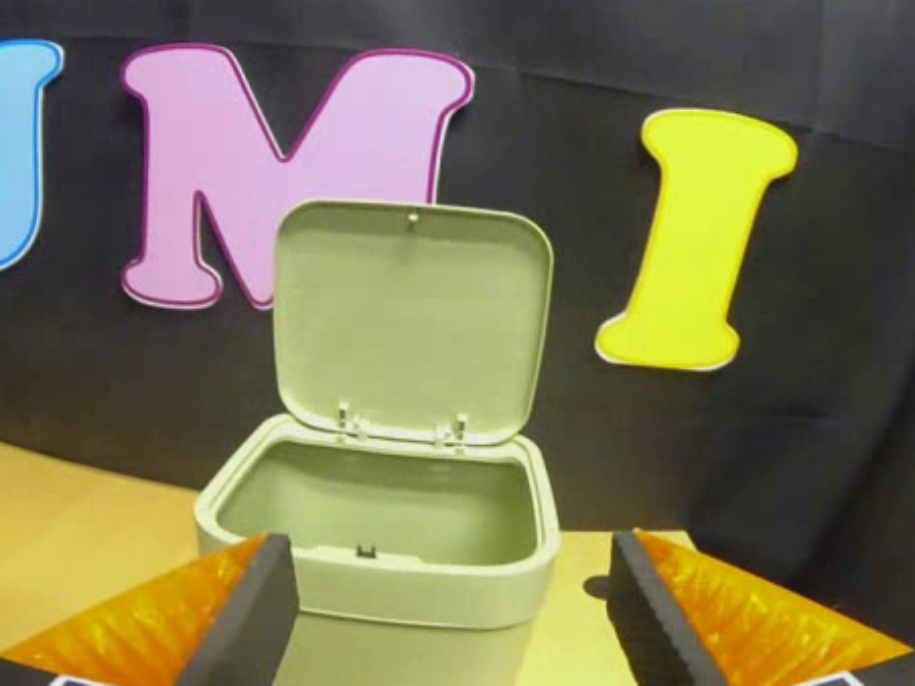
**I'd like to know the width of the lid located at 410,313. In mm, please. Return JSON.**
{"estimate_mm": 194}

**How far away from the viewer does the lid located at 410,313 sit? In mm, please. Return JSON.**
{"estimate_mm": 451}

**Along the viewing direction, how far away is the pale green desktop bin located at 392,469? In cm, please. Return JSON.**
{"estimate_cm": 50.3}

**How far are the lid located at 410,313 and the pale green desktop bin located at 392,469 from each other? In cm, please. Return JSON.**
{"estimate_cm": 15.8}

